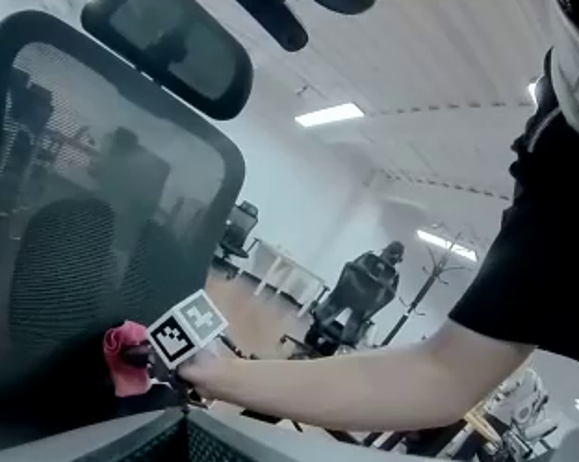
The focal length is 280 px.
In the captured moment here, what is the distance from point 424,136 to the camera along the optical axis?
2.990m

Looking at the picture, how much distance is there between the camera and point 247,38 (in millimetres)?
3147

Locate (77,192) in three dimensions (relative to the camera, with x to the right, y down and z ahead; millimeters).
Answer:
(-254, -60, 283)

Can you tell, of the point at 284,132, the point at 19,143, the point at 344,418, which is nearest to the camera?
the point at 19,143

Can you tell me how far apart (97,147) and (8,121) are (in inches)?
4.66

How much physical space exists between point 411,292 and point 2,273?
551.2 centimetres

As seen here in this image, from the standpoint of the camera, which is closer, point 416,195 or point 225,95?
point 225,95

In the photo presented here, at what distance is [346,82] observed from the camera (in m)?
3.317

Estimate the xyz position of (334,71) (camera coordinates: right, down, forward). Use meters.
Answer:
(0.590, -1.780, 3.209)

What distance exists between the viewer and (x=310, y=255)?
15.683 feet

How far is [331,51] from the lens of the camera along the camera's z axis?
2896 millimetres

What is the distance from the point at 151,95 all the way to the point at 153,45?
0.079 metres

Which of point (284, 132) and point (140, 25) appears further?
point (284, 132)

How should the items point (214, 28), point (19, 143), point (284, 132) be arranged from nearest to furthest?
point (19, 143), point (214, 28), point (284, 132)

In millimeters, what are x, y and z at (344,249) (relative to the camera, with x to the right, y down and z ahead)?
(916, 298, 4962)

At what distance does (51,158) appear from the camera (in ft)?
0.820

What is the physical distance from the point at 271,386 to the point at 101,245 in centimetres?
29.2

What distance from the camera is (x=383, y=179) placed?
4.996 m

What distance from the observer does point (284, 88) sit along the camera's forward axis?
161.50 inches

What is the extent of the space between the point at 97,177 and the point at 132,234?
100 millimetres

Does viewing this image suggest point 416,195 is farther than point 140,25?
Yes

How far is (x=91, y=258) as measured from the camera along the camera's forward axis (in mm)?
307

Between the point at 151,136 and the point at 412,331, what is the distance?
207.77 inches
